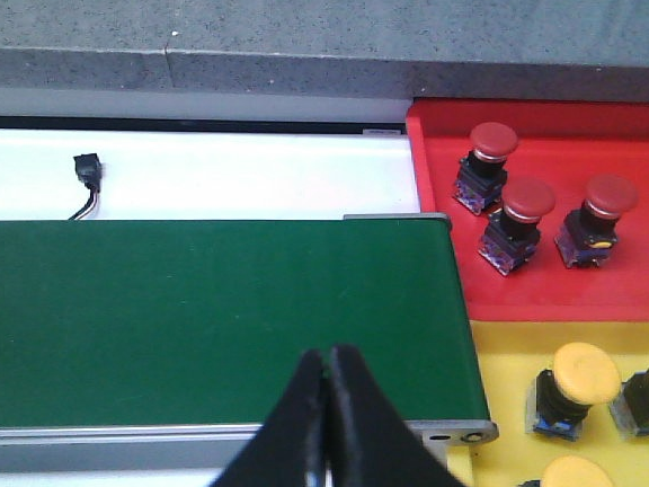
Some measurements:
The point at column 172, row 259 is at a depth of 37 centimeters.
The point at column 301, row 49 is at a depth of 49 centimeters.
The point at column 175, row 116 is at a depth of 56 centimeters.
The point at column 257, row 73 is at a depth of 49 centimeters.
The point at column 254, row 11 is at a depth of 52 centimeters.
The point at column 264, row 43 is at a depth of 49 centimeters.
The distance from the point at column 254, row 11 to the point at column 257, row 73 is 7 centimeters.
